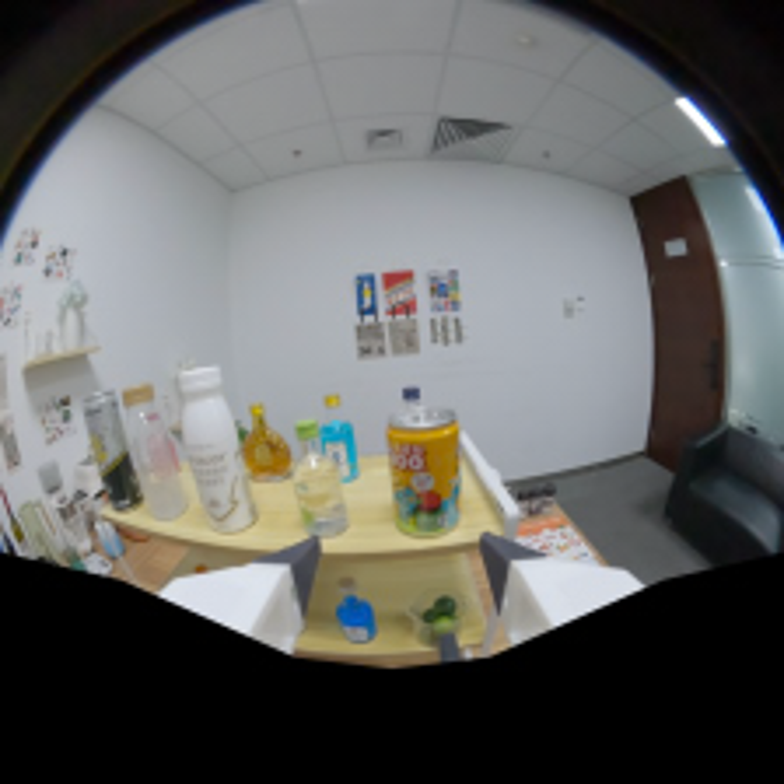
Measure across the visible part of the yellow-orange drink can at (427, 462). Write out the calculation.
Actual size: about 4.8 cm
Opposite edges: (390, 462), (456, 462)
Apparent size = 456 - 390 = 66 px
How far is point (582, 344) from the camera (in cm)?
199.5
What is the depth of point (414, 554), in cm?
21.1
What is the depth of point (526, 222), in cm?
182.6
